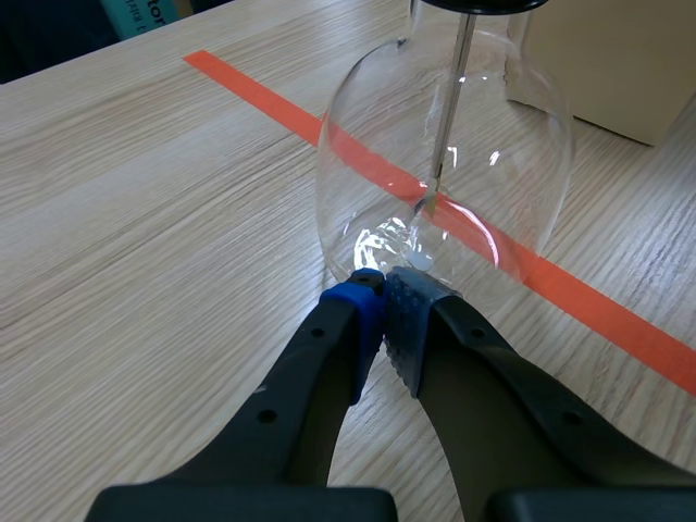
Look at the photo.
Need depth of the point at 136,53 from the camera. Answer in inches. Answer in a sentence.
The point at 136,53 sits about 12.5 inches away.
Need depth of the point at 200,417 from the camera. Answer in inches. Answer in a sentence.
The point at 200,417 sits about 6.2 inches away.
Need depth of the point at 653,116 from the camera. Answer in inches. Answer in a sentence.
The point at 653,116 sits about 9.3 inches away.
Need depth of the point at 586,353 from the camera. Answer in inches. Answer in a sentence.
The point at 586,353 sits about 6.6 inches away.
Need depth of the point at 575,250 from the camera. Answer in inches. Answer in a sentence.
The point at 575,250 sits about 7.9 inches away.
Need depth of the point at 573,298 from the camera. Answer in inches. Answer in a sentence.
The point at 573,298 sits about 7.2 inches away.
What's the depth to the point at 559,465, in inches? Tell me briefly.
2.4 inches.
